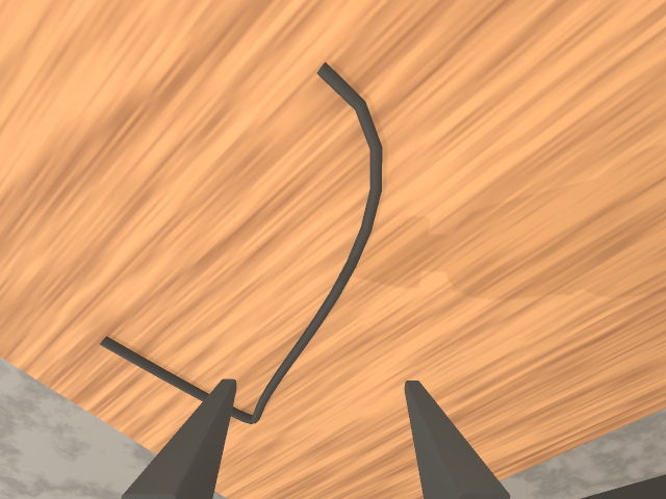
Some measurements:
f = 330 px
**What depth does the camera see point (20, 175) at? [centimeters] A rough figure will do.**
Roughly 16 cm.

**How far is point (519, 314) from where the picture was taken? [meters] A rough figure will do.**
Roughly 0.19 m.

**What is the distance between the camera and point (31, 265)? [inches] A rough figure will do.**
Roughly 7 in.

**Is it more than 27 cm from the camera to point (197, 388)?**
No.

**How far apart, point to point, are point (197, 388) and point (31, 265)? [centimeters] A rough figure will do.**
Roughly 12 cm.

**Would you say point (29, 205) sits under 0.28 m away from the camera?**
Yes.

